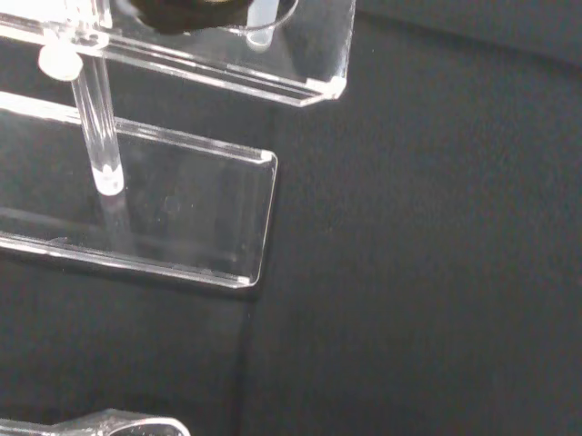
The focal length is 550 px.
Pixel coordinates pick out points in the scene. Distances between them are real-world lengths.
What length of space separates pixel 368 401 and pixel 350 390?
0.041ft

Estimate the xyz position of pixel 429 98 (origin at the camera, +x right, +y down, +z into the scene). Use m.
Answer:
(0.107, -0.095, 0.441)

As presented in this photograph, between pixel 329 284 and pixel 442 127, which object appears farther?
pixel 442 127

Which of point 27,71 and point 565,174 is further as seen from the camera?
point 565,174

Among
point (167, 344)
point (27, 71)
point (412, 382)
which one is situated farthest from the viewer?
point (27, 71)

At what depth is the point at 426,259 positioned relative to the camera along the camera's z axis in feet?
1.249

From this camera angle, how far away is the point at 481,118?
444 millimetres

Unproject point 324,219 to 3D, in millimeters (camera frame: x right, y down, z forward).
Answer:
(21, 0, 376)

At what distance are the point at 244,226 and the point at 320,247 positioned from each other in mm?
52

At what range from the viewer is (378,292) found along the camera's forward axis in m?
0.363

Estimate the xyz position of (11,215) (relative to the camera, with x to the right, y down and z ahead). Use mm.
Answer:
(-166, -2, 330)

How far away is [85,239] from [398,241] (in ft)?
0.663

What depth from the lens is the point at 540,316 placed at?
383 millimetres

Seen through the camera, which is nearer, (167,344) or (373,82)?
(167,344)

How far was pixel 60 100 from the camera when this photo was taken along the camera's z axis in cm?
36.9

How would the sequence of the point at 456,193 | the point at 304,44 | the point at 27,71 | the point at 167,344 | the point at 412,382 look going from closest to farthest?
the point at 304,44 < the point at 167,344 < the point at 412,382 < the point at 27,71 < the point at 456,193

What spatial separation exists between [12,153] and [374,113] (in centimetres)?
25.0

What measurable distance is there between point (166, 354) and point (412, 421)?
0.493 ft

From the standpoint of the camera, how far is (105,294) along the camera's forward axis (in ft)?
1.063

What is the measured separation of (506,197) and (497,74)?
0.382ft

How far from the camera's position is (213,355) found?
0.323 meters

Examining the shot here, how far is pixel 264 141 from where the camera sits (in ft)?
1.282

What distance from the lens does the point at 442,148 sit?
1.387 ft
